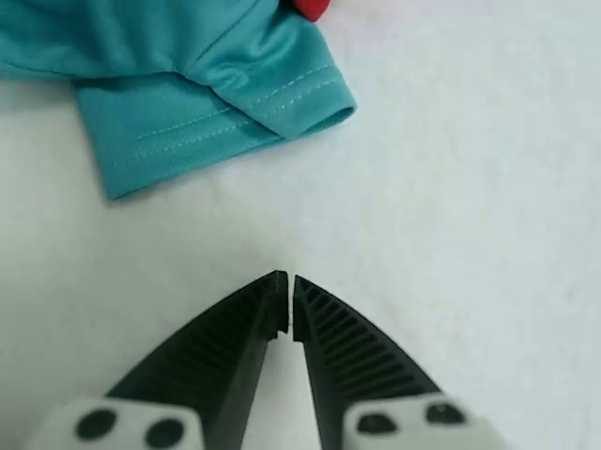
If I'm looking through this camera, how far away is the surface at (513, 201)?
17.9 centimeters
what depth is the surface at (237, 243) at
16.3 centimeters
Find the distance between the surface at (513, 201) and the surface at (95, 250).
16.7 centimeters
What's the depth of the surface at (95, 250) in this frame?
15.6 centimeters
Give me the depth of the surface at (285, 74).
16.2 centimeters
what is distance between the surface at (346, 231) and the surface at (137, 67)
9.7 centimeters
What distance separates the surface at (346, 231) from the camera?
17.0 centimeters
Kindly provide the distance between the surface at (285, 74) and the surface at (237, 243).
6.7 centimeters
